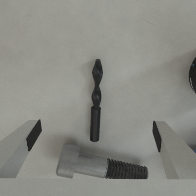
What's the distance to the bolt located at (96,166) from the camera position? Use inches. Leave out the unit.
7.8
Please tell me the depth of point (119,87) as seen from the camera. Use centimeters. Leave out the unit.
19.0
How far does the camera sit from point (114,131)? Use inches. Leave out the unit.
8.2
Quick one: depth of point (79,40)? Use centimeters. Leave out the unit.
17.5
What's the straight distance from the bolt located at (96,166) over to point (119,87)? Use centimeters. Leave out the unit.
7.6
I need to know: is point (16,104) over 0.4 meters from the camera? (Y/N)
N
